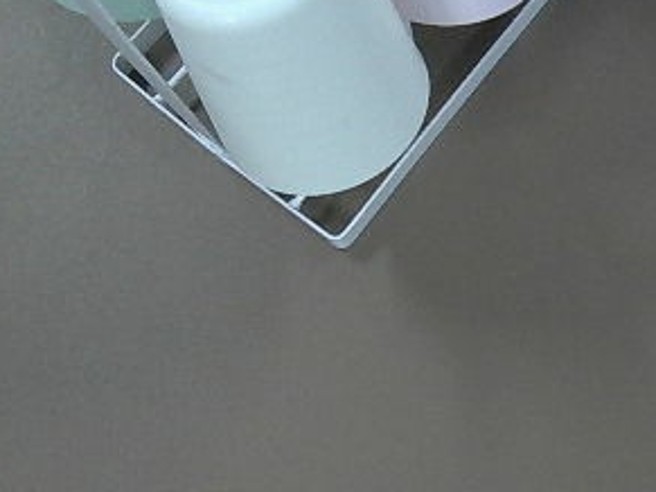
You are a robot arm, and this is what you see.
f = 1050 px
Operator: What's the spatial distance between the spot at pixel (179, 468) and the spot at pixel (470, 195)? [centimeters] Just the number.
Robot: 16.7
Operator: What's the spatial distance between the spot at pixel (533, 55) and the spot at pixel (368, 25)? [centimeters] Just the number.
Robot: 15.1
Operator: What's the spatial distance between the spot at pixel (253, 262) and the spot at pixel (50, 249)? [centimeters] Just the number.
Robot: 9.1
Operator: Does the gap between the lens and the spot at pixel (470, 195) exceed 20 centimetres? (Y/N)
Robot: Y
Operator: Going by depth from the camera, is the spot at pixel (50, 249) the nearer one relative to the spot at pixel (368, 25)? (Y/N)
Robot: N
